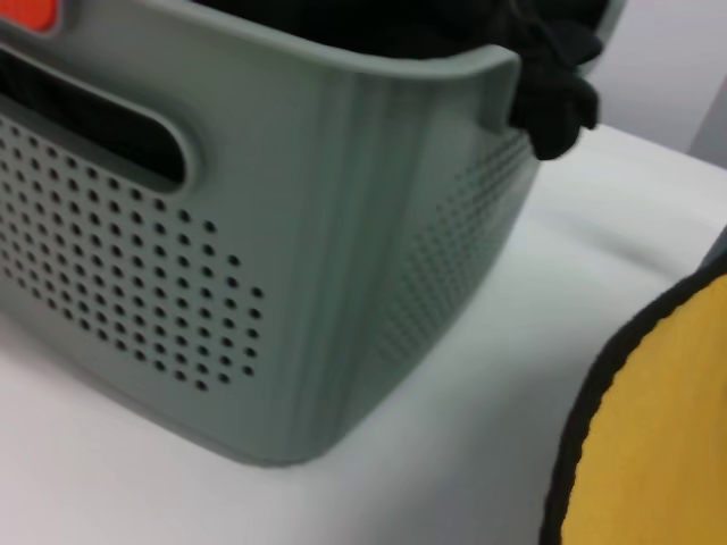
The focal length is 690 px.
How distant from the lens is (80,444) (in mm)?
314

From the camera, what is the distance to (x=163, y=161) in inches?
9.94

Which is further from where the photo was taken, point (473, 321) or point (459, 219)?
point (473, 321)

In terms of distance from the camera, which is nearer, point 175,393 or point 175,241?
point 175,241

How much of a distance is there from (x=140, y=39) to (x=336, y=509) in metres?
0.210

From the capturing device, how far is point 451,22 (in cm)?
24.3

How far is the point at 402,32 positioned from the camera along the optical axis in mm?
249

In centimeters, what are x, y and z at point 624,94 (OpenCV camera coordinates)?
(30.7, -20.9, 80.0)

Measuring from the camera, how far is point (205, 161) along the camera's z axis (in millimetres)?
230

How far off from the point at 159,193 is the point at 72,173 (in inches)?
1.71

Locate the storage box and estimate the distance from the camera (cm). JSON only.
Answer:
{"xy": [284, 284], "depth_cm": 25.1}

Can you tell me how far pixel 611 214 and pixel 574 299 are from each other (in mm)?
148

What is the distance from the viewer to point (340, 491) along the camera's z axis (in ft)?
1.046

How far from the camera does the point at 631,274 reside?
518 mm

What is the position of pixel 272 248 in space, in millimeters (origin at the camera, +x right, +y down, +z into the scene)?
(-29, -10, 242)

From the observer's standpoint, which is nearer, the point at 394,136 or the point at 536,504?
the point at 394,136

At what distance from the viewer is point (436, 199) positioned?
26.7 cm

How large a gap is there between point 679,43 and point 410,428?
0.616 m
